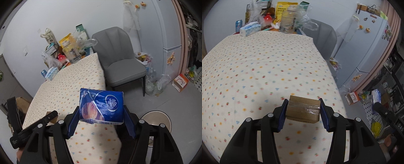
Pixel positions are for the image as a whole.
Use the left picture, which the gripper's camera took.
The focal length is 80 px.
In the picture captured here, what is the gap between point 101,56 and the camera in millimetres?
918

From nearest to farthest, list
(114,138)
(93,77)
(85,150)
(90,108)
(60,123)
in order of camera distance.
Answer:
(60,123)
(90,108)
(85,150)
(114,138)
(93,77)

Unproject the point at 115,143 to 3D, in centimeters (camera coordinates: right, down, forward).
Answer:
(3.5, 14.3, 15.6)

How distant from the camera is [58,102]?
1.064 feet

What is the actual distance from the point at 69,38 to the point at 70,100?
2.001 ft

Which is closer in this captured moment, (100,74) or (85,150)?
(85,150)

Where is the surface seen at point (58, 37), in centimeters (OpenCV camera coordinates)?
(-60.9, -70.4, 80.9)

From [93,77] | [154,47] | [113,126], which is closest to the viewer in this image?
[113,126]

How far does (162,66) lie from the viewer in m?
0.739

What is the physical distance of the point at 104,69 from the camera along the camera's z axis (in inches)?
37.61

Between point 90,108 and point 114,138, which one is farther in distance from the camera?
point 114,138

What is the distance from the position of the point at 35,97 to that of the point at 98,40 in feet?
3.133

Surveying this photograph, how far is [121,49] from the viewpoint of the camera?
90.1cm

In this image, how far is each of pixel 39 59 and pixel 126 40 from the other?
1.352 m

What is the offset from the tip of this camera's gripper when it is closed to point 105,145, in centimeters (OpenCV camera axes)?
(0.9, 10.2, 1.4)

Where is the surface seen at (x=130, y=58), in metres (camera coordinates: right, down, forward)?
(0.392, -0.368, 0.920)

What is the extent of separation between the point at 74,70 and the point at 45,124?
1.438ft

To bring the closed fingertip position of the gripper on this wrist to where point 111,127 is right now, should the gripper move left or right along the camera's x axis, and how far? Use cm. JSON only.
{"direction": "right", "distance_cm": 2.9}

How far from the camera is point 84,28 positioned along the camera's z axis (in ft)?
2.639

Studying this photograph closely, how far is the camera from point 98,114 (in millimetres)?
109

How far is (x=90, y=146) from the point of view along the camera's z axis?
145 mm

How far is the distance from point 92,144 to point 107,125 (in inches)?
2.57

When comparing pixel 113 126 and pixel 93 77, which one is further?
pixel 93 77

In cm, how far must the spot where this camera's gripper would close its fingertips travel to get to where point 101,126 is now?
8.4

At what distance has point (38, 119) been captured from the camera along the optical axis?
0.295 meters

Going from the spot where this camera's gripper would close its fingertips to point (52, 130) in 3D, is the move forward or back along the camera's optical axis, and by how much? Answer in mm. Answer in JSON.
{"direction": "back", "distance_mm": 68}

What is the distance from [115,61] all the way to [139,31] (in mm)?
617
